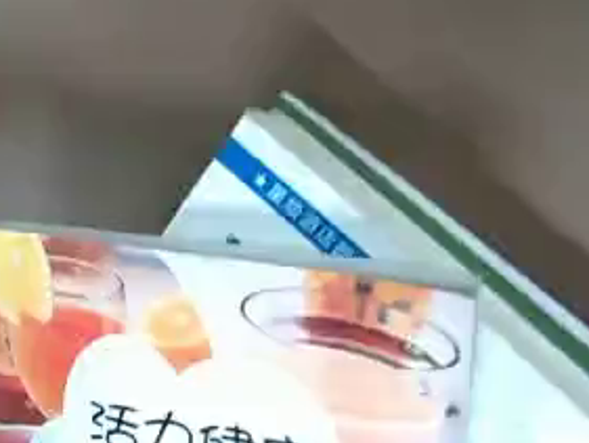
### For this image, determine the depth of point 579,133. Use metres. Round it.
Its depth is about 0.26m.

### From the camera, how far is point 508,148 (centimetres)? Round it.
Approximately 27cm.

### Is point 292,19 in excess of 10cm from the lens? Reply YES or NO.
YES

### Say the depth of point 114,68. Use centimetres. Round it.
It's roughly 31cm from the lens.

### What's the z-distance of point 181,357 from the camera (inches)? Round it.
I'd estimate 9in.

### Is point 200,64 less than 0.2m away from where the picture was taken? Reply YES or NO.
NO

